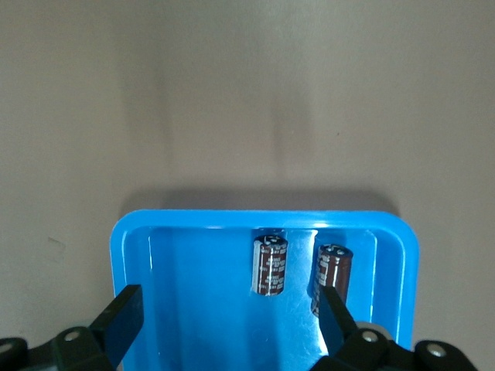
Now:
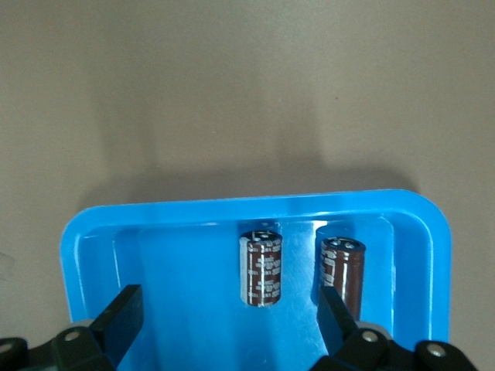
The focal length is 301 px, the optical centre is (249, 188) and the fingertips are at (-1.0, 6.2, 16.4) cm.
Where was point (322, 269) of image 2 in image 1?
[317, 269]
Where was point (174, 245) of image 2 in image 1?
[200, 244]
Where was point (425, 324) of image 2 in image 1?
[395, 318]
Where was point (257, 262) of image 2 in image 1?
[267, 261]
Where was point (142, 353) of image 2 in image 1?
[168, 330]
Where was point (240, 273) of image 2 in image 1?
[252, 268]
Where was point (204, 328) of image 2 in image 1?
[220, 311]
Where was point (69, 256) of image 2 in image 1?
[117, 248]
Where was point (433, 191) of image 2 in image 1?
[409, 214]
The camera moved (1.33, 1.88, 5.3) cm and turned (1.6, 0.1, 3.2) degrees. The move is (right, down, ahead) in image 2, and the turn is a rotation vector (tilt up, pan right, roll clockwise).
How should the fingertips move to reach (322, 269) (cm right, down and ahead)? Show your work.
Match in image 1: (317, 269)
Lens distortion: small
Without the rotation = (317, 269) rotated by (-1.6, -0.1, -3.2) degrees = (322, 274)
Disparity in y = 274 − 269 = 5 px, too small to triangulate
Depth ≈ 20.8 cm
Right of the camera = (x − centre x) × depth ÷ focal length = (322 − 249) × 20.8 ÷ 301 = 5.0 cm
Down from the camera = (y − centre y) × depth ÷ focal length = (269 − 188) × 20.8 ÷ 301 = 5.6 cm
From the fingertips = (right, down, depth) − fingertips = (5.0, 5.6, 20.8) − (-1.0, 6.2, 16.4) = (6.0, -0.6, 4.4) cm
Is that point where the fingertips would close? no
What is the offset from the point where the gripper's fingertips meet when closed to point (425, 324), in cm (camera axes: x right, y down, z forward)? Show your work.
Match in image 1: (395, 318)
Lens distortion: small
Without the rotation = (395, 318) rotated by (-1.6, -0.1, -3.2) degrees = (403, 319)
Disparity in x = 403 − 425 = -22 px
Pixels from centre = 403 − 249 = 154 px
Depth = (focal length × move right − pixels from centre × move ahead) ÷ disparity = (301 × 1.33 − 154 × 5.3) ÷ (-22) = (400.33 − 816.2) ÷ (-22) = -415.87 ÷ (-22) = 18.9 cm
Right of the camera = (x − centre x) × depth ÷ focal length = (425 − 249) × 18.9 ÷ 301 = 11.1 cm
Down from the camera = (y − centre y) × depth ÷ focal length = (324 − 188) × 18.9 ÷ 301 = 8.5 cm
From the fingertips = (right, down, depth) − fingertips = (11.1, 8.5, 18.9) − (-1.0, 6.2, 16.4) = (12.1, 2.3, 2.5) cm
Is that point where the fingertips would close? no
